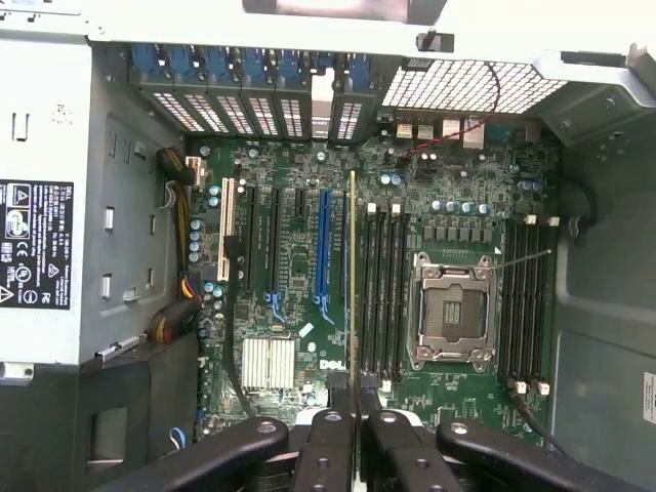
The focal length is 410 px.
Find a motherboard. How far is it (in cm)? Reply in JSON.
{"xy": [452, 220], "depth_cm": 35.3}
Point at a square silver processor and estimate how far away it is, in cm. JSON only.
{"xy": [452, 301], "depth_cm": 35.1}
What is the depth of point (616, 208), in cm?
29.3
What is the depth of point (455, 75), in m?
0.254
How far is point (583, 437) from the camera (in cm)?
31.3
